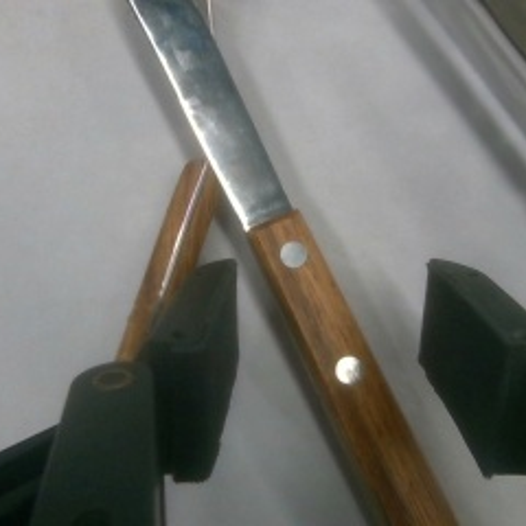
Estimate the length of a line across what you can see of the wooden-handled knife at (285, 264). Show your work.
Actual size ≈ 1.3 cm
Edges: (266, 274), (319, 248)
Size in pixels = √((319 - 266)² + (274 - 248)²) = 59 px
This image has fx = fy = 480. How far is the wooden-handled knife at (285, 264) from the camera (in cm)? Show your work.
Depth = focal length · actual size / size in pixels = 480 · 1.3 / 59 = 10.6 cm
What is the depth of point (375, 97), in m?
0.131
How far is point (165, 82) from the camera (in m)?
0.130
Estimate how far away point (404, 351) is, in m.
0.119
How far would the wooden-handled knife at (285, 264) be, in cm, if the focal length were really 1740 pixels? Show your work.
Depth = focal length · actual size / size in pixels = 1740 · 1.3 / 59 = 38.3 cm
